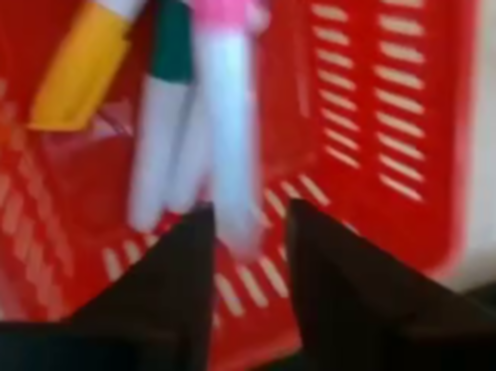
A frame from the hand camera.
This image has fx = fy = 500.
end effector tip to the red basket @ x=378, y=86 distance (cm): 5
